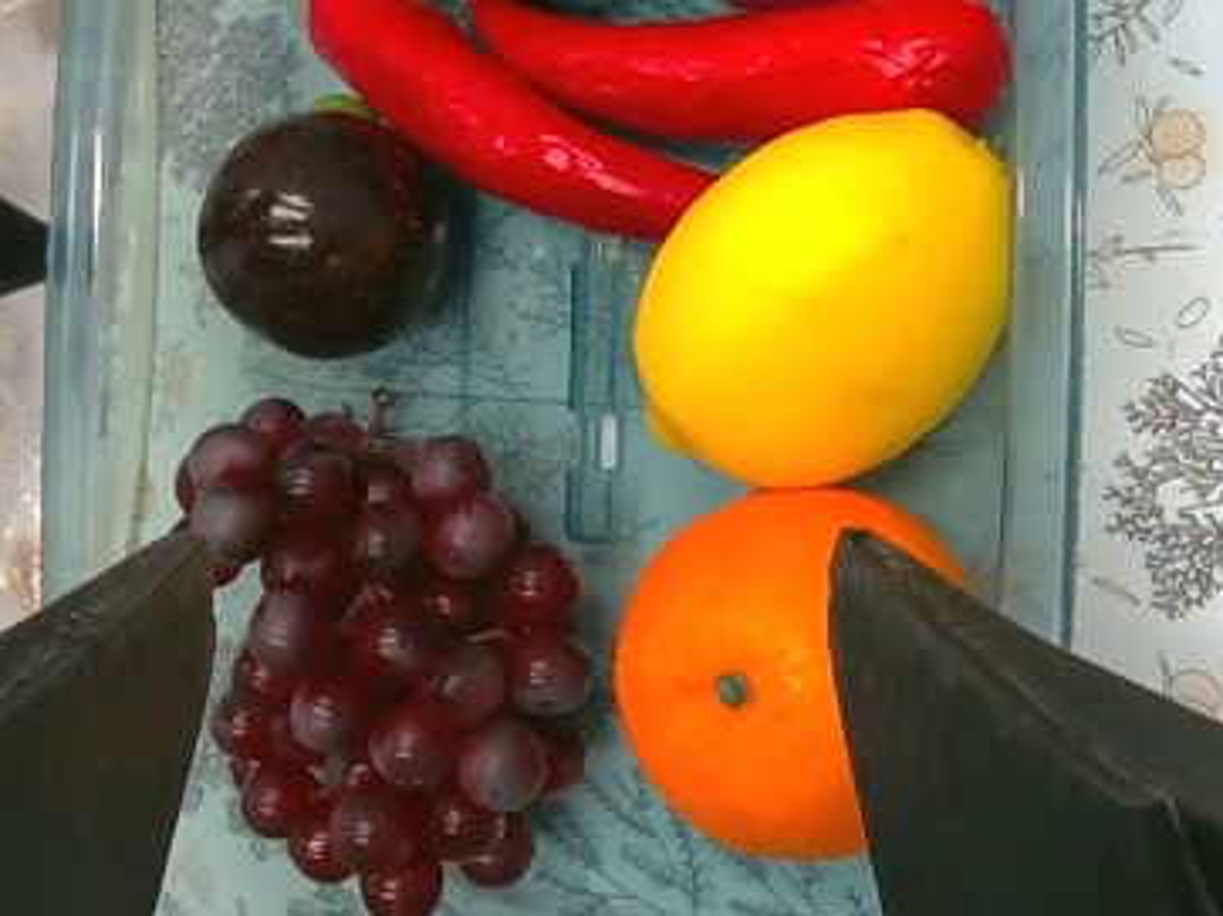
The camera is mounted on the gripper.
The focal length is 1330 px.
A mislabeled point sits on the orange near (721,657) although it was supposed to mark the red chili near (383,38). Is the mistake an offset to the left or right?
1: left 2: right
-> 2
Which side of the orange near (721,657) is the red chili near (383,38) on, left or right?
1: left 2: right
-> 1
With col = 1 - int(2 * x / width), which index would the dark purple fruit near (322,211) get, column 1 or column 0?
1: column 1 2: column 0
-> 1
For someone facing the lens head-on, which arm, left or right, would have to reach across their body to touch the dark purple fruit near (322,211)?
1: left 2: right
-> 1
